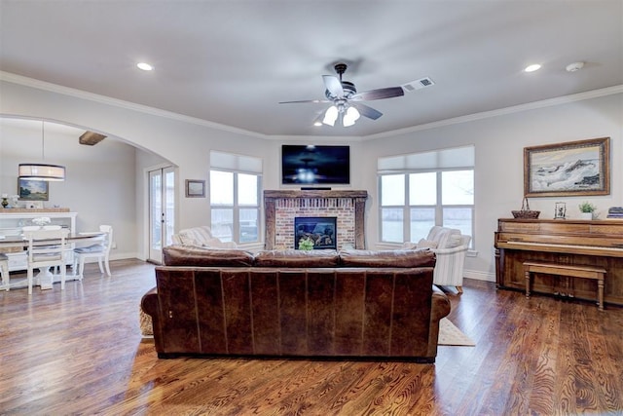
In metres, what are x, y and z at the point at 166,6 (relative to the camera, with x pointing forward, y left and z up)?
(2.27, 1.10, 1.53)

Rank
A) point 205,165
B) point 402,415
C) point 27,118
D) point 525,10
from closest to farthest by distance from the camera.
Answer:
point 402,415 → point 525,10 → point 27,118 → point 205,165

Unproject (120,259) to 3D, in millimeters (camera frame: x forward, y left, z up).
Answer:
(6770, 4331, -1168)

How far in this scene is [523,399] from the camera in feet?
6.14

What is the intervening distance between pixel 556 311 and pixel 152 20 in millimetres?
5042

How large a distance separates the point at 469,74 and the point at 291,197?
12.3 ft

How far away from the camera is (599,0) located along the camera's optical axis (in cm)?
222

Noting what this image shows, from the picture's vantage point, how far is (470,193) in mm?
5145

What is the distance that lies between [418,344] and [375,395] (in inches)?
21.9

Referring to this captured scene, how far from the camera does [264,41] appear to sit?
2748 millimetres

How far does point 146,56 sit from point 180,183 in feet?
8.07

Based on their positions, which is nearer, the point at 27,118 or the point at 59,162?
the point at 27,118

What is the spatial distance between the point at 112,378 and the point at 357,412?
67.2 inches

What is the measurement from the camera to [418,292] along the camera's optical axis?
7.25 feet

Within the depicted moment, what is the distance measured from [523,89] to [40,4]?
507 centimetres

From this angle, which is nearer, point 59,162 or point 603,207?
point 603,207

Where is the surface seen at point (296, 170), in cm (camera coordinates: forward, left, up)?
(627, 32, 78)

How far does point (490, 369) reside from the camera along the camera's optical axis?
222cm

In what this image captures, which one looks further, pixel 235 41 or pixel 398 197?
pixel 398 197

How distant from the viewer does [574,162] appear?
411 centimetres

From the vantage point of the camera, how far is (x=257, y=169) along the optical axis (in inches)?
250

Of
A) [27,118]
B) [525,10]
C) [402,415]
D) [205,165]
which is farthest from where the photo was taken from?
[205,165]

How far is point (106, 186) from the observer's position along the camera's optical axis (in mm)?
6711
